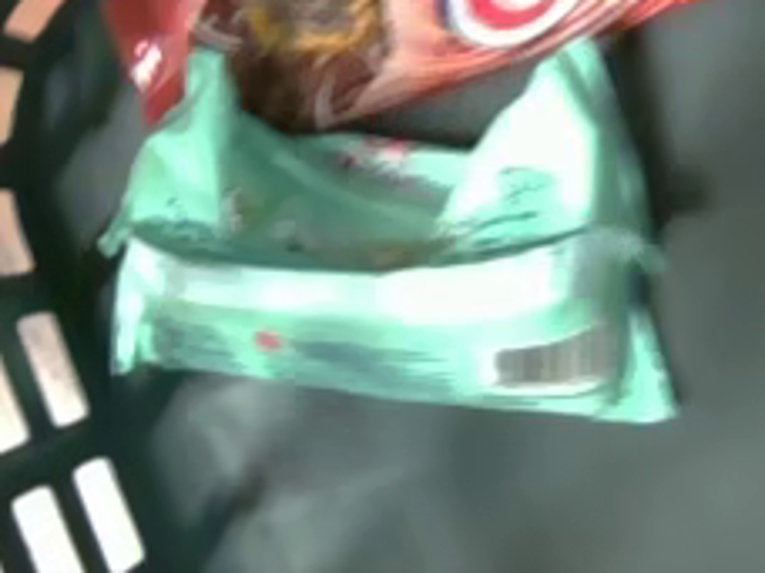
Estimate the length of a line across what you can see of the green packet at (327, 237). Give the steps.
Physical span ≈ 11.7 cm
Opposite edges: (102, 241), (655, 232)
Apparent span = √((655 - 102)² + (241 - 232)²) = 553 px
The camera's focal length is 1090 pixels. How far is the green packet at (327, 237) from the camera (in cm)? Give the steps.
Distance = focal length · physical span / apparent span = 1090 · 11.7 / 553 = 23.1 cm
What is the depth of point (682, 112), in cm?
24.2
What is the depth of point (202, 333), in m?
0.233
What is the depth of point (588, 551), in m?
0.258
